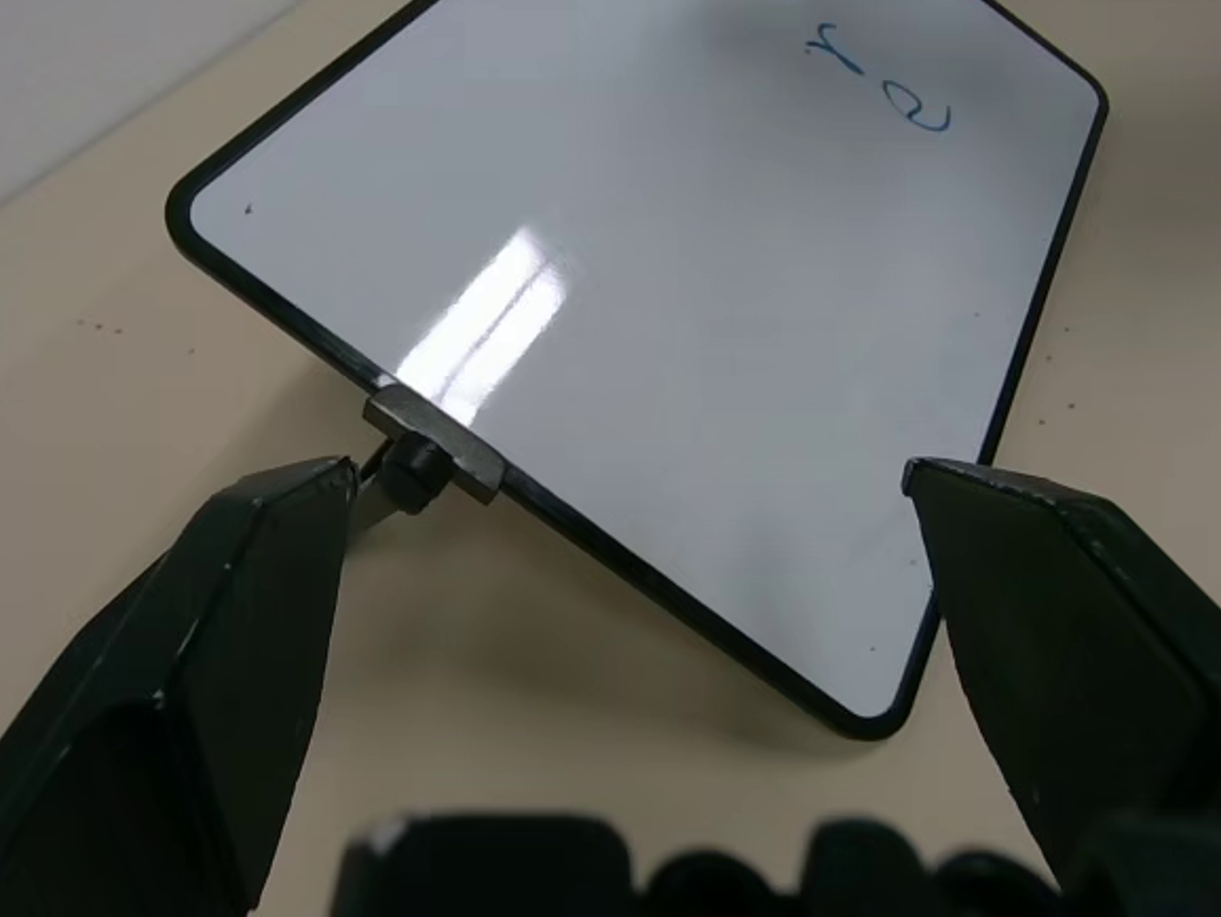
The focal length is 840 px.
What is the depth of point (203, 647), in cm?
6.3
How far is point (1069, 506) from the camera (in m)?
0.076
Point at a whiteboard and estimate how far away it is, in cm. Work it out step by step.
Pixel: (696, 197)
Edge pixels: (417, 2), (1001, 428)
Size in the image = sqrt((1001 - 417)**2 + (428 - 2)**2) = 723 px
Real size ~ 19.5 cm
Depth = focal length * real size / size in the image = 840 * 19.5 / 723 = 22.7 cm
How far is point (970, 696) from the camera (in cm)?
8.9
